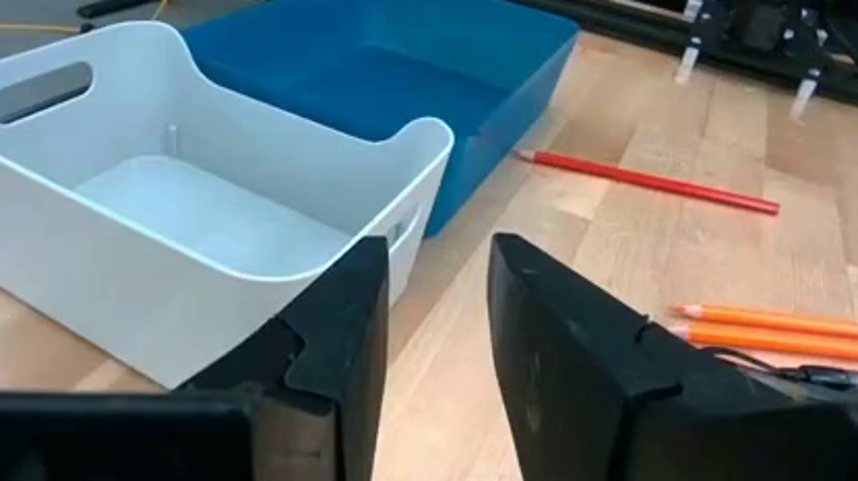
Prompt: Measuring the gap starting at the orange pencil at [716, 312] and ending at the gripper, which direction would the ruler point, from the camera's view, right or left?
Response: Left

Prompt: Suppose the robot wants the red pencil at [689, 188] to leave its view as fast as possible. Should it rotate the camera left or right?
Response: Left

